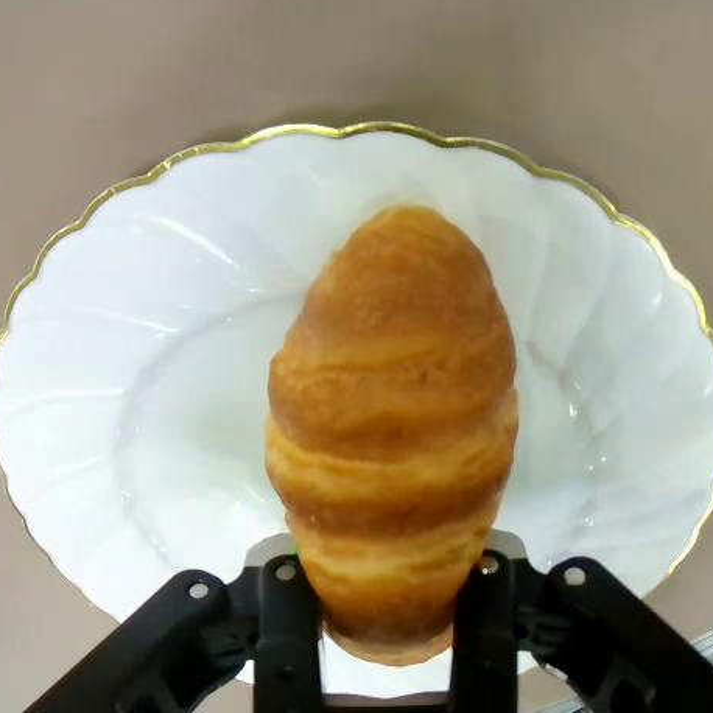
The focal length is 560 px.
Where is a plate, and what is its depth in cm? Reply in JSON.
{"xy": [142, 371], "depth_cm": 13.4}
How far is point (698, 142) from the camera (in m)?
0.107
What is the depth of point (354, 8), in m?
0.098
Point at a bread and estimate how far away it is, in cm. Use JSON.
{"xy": [393, 417], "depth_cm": 9.2}
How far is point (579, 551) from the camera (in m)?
0.167
